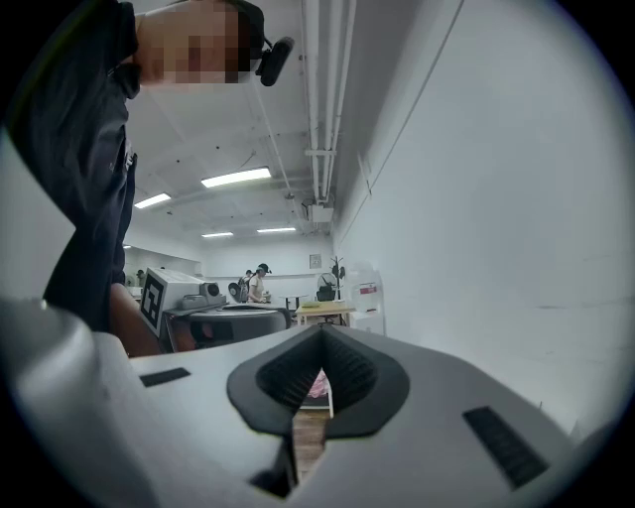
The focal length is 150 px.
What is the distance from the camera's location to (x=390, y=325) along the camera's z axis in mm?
1184

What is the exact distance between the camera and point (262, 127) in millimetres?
1847

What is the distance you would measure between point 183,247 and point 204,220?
1.632 meters

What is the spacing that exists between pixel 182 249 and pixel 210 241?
1255 mm

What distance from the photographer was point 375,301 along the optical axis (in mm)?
1376

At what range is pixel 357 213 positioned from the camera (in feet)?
6.870

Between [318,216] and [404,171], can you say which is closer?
[404,171]

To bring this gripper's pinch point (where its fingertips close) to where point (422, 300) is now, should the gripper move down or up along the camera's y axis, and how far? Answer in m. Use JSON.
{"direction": "down", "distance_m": 0.239}

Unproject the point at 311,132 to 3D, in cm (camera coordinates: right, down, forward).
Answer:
(-9.1, -124.3, 133.5)

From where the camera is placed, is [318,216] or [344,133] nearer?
[344,133]

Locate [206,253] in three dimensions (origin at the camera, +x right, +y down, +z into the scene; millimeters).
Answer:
(-4854, 114, 5579)

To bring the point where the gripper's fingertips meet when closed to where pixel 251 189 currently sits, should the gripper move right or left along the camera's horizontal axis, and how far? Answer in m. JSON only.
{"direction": "left", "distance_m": 1.577}

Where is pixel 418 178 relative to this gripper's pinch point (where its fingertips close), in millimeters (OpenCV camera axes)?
(572, -471, 615)

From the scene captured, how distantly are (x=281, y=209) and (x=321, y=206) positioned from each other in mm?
1679

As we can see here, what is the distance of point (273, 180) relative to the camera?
305.6 cm

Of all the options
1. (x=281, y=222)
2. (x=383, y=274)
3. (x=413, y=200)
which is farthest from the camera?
(x=281, y=222)

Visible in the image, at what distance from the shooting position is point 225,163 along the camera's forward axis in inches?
96.45

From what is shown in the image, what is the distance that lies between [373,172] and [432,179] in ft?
2.655

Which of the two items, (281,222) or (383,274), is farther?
(281,222)

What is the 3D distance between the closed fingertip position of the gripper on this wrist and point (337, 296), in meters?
4.189

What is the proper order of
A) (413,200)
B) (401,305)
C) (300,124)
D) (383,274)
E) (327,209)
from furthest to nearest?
(327,209) → (300,124) → (383,274) → (401,305) → (413,200)

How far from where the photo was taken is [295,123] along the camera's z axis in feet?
6.093

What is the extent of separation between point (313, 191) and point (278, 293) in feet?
13.239

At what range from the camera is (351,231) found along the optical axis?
2.545 m

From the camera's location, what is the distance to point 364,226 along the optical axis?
1.833 meters

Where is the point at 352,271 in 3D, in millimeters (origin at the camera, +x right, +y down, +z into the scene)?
(330, 205, 1473)

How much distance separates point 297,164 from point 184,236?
5463 mm
